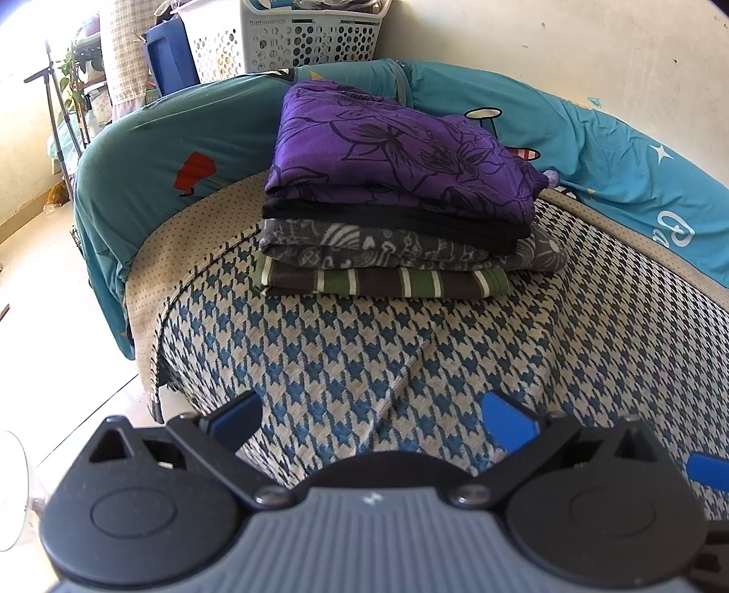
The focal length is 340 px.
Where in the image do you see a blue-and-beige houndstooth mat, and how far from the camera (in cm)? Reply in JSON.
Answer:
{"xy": [364, 346], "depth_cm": 28.0}

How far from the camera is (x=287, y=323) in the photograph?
0.289 m

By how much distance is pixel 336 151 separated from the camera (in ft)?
0.787

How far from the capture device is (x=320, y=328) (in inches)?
11.33

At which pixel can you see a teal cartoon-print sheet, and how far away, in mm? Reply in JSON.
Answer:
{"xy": [151, 151], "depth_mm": 283}

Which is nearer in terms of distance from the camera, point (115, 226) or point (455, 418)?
point (455, 418)

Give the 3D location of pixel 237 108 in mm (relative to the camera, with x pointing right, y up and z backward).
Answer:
(-169, 256, -343)

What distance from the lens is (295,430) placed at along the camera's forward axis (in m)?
0.243

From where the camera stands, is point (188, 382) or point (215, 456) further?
point (188, 382)

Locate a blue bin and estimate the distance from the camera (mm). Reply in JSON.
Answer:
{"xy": [170, 54], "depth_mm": 488}

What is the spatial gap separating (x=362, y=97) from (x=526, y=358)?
343 mm

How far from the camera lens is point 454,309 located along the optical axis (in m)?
0.319

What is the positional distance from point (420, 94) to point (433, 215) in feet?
1.481

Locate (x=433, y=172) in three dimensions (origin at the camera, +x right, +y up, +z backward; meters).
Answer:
(0.052, 0.122, -0.272)

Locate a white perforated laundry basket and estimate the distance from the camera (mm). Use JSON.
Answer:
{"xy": [291, 36], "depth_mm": 430}

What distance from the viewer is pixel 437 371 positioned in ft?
0.882

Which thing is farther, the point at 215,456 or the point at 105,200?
the point at 105,200

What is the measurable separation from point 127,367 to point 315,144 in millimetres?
807

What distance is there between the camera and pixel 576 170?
46.0 cm

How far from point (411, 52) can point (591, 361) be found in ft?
2.391

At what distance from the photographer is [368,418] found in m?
0.242
